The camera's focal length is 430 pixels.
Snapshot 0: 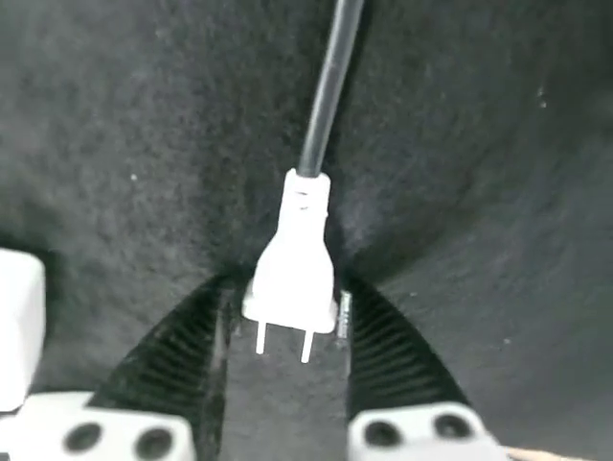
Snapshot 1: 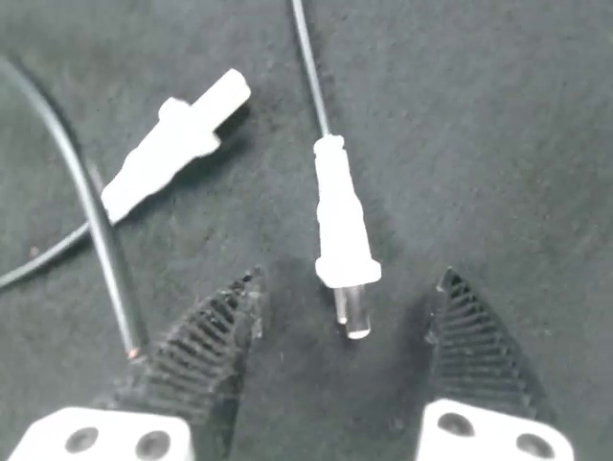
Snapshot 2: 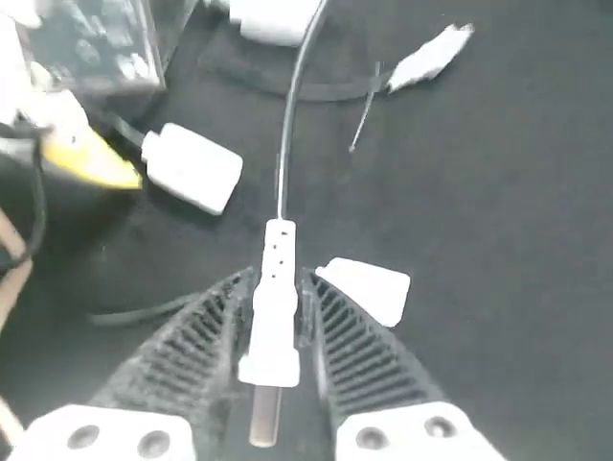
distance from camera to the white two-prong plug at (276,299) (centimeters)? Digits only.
11.9
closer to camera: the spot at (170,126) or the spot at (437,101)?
spot at (170,126)
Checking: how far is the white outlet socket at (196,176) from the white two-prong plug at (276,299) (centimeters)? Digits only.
15.2
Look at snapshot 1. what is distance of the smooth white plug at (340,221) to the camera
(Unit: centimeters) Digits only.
12.3
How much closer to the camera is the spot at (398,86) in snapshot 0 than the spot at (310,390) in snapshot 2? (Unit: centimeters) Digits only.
17.2
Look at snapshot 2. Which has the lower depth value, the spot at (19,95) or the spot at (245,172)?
spot at (19,95)
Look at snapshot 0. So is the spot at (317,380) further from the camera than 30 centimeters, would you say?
no
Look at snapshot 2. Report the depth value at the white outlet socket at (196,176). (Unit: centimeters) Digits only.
25.3
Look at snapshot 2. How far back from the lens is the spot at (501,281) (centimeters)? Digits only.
29.9
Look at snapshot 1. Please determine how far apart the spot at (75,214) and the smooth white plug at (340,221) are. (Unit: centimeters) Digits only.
7.5
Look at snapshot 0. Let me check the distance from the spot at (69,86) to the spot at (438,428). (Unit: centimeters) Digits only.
9.7
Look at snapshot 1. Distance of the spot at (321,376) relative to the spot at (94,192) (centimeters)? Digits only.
8.9
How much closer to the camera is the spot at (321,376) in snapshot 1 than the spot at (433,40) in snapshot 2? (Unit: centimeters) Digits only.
15.9
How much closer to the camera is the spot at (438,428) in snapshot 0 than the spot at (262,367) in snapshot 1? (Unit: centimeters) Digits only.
6.0
